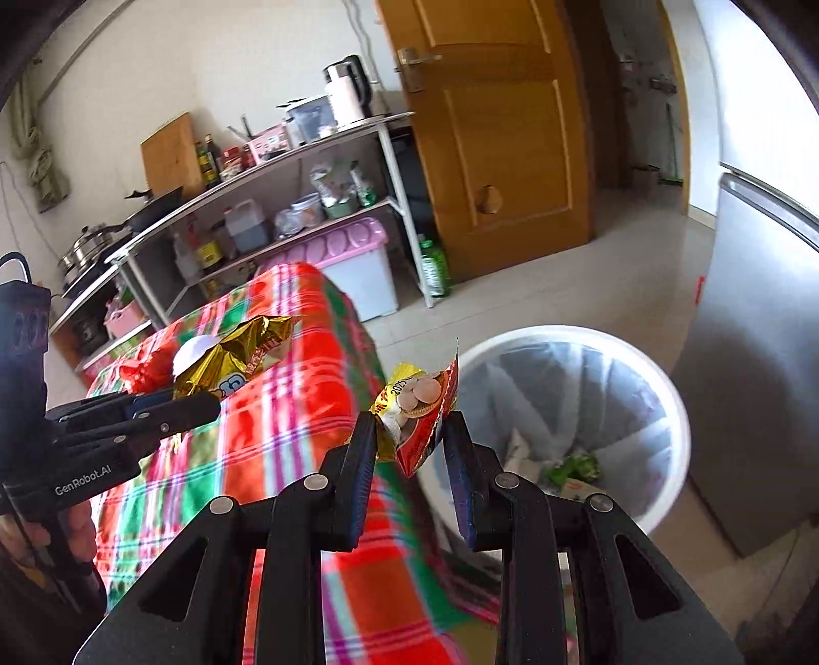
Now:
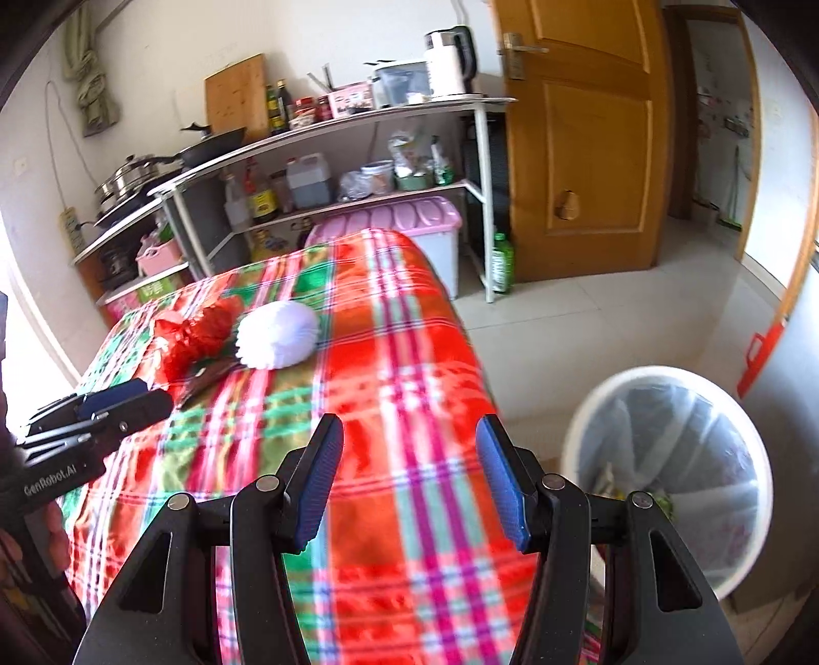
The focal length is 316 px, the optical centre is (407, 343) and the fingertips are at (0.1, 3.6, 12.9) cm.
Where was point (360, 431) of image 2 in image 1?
[248, 417]
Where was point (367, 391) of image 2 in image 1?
[255, 389]
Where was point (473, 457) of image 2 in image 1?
[317, 422]
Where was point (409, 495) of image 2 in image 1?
[272, 455]
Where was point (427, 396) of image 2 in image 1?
[292, 385]
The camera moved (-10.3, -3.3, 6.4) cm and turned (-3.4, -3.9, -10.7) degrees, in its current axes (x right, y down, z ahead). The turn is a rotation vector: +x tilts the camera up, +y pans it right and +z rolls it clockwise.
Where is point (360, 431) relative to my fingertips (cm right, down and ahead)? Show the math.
In image 1: (248, 417)
Lens distortion: too large to triangulate
Depth by eye: about 20.3 cm
Right of the camera: about -3.2 cm
Down from the camera: about 5.9 cm
Offset = (right, down, depth) - fingertips = (-3.2, 5.9, 20.3) - (0.1, 3.6, 12.9) = (-3.3, 2.3, 7.4) cm
Between the fingers? no
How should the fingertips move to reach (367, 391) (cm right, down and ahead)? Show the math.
In image 1: (255, 389)
Lens distortion: too large to triangulate
Depth by eye: about 22.7 cm
Right of the camera = (x - centre x) * depth / focal length = (367 - 407) * 22.7 / 316 = -2.9 cm
Down from the camera = (y - centre y) * depth / focal length = (391 - 343) * 22.7 / 316 = 3.4 cm
Offset = (right, down, depth) - fingertips = (-2.9, 3.4, 22.7) - (0.1, 3.6, 12.9) = (-3.0, -0.2, 9.8) cm
Between the fingers? no
